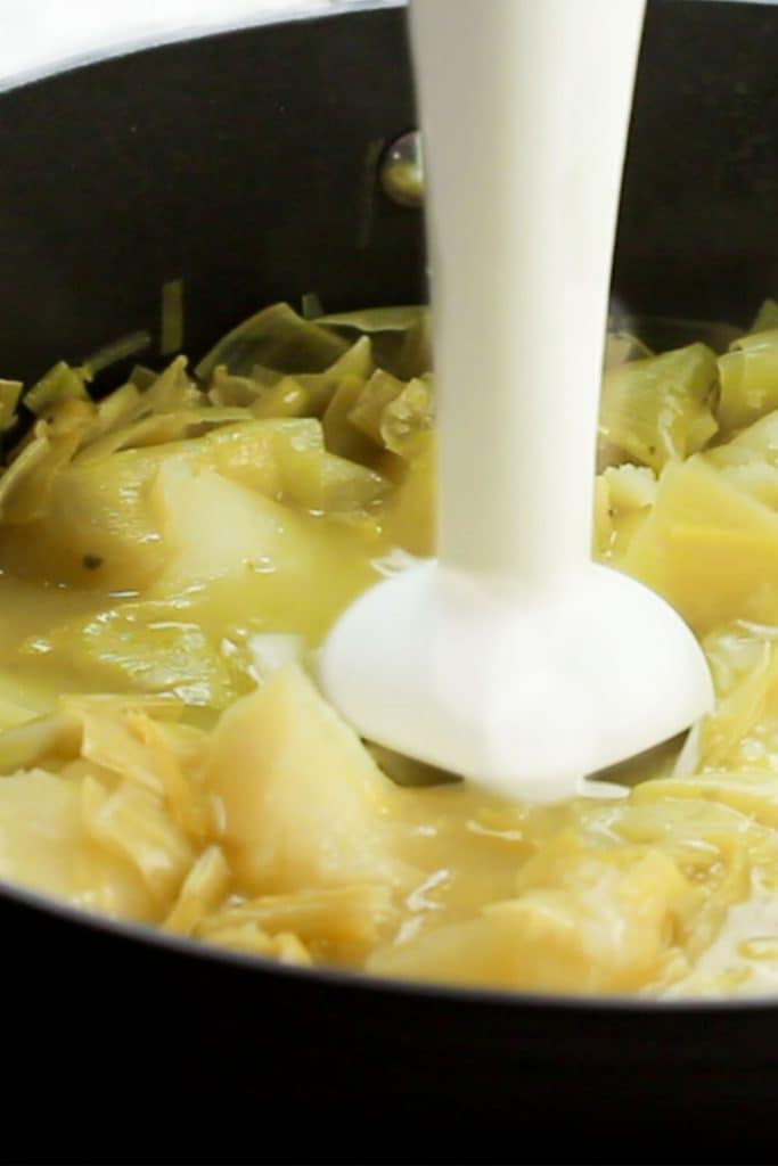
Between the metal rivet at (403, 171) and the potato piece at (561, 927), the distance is 20.6 cm.
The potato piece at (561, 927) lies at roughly 36.8 cm from the camera.
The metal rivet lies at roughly 53.0 cm from the camera.
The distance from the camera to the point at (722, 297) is 54.3 cm.
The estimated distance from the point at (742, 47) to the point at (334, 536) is 12.3 cm.
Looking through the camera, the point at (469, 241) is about 39.9 cm away.
